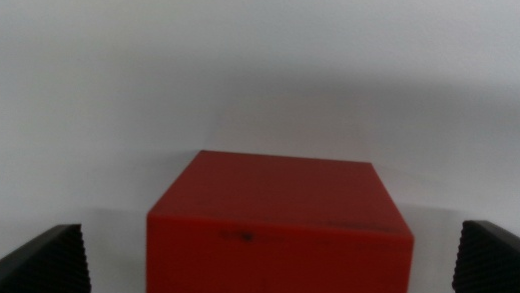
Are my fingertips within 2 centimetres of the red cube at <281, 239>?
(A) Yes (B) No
B
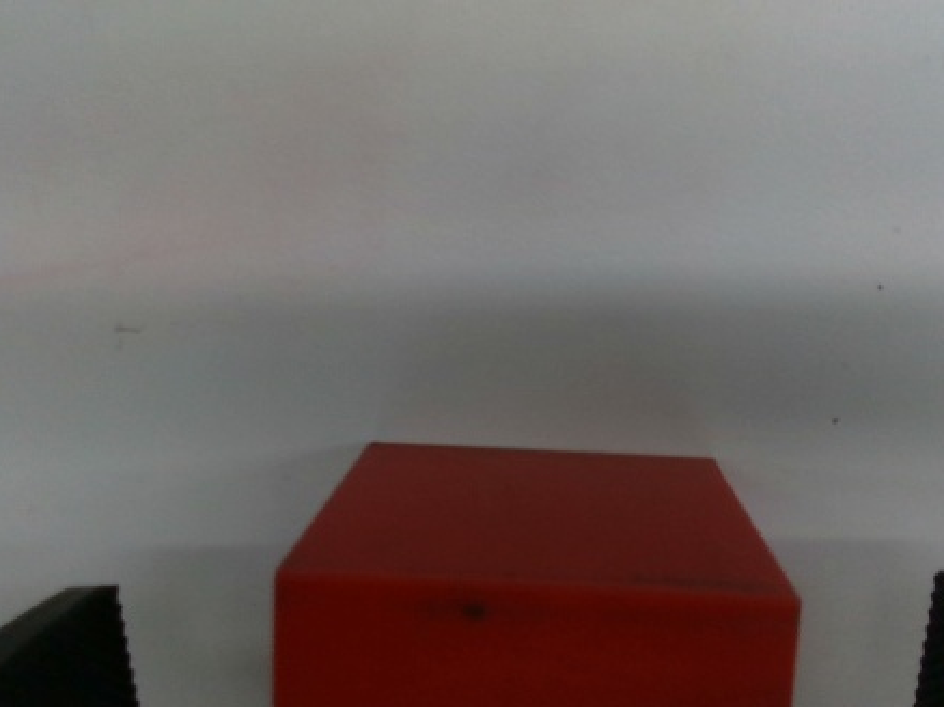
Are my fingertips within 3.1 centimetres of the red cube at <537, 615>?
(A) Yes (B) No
A
